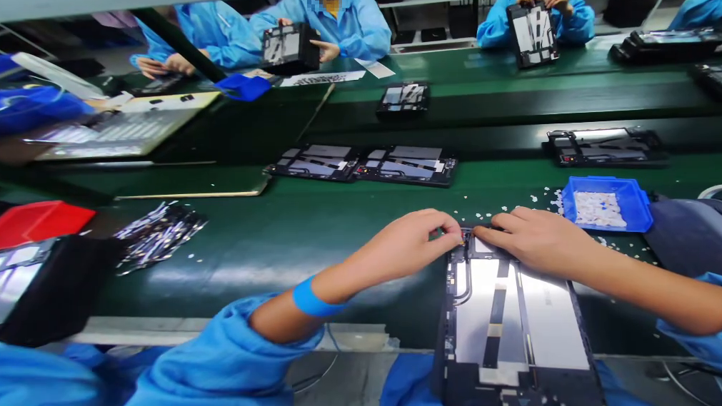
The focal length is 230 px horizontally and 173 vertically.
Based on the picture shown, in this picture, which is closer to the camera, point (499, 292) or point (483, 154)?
point (499, 292)

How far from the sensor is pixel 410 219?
272 mm

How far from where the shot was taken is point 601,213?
319mm

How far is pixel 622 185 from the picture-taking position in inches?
11.82

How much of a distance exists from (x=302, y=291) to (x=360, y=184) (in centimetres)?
38.4

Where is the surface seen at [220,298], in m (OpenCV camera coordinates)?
(-0.249, 0.241, 0.567)

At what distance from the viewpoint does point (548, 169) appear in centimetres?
42.3

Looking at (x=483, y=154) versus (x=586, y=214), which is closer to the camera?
(x=586, y=214)

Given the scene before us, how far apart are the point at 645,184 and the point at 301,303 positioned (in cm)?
69.3

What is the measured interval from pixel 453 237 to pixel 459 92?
80.5cm

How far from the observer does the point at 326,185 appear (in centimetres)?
63.4

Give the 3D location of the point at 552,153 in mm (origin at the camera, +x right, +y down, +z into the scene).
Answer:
(455, -165, 439)

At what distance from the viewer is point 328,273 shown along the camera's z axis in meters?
0.262

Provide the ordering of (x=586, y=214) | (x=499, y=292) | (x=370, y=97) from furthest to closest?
(x=370, y=97) > (x=586, y=214) > (x=499, y=292)

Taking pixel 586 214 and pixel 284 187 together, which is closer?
pixel 586 214

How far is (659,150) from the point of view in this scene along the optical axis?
12.75 inches

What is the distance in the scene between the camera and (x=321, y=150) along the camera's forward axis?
0.716m

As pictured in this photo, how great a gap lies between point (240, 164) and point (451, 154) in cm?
58.3

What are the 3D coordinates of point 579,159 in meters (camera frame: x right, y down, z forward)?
(0.489, -0.135, 0.390)

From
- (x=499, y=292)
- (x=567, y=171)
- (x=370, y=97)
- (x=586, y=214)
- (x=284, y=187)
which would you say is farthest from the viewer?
(x=370, y=97)

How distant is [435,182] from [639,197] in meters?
0.406

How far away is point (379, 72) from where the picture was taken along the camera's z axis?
0.961 m

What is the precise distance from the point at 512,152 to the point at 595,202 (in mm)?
248
